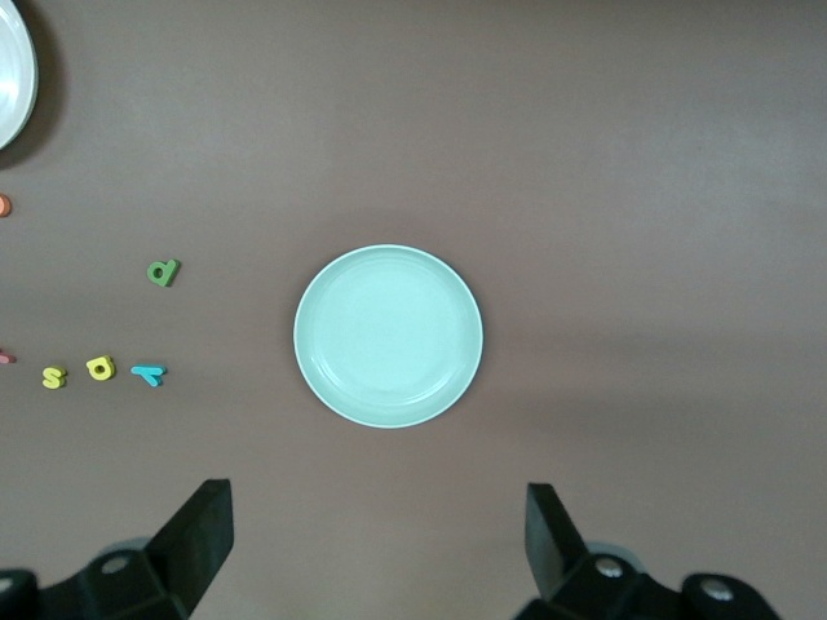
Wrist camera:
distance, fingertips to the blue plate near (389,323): 38.2 cm
